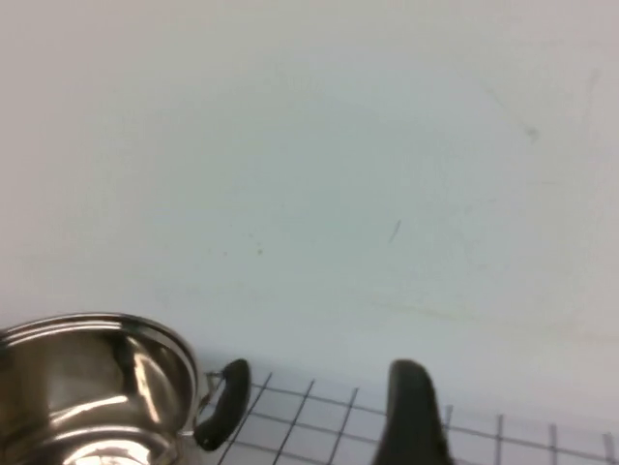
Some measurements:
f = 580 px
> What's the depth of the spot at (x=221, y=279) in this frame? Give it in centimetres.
~64.3 centimetres
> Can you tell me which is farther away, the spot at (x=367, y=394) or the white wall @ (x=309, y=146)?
the spot at (x=367, y=394)
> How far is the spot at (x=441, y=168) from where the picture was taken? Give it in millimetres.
~510 millimetres
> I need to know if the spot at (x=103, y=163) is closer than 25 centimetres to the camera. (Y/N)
N
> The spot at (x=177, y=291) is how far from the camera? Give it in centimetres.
~67.0 centimetres
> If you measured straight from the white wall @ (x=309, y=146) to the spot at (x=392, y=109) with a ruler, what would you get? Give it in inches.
~3.3 inches
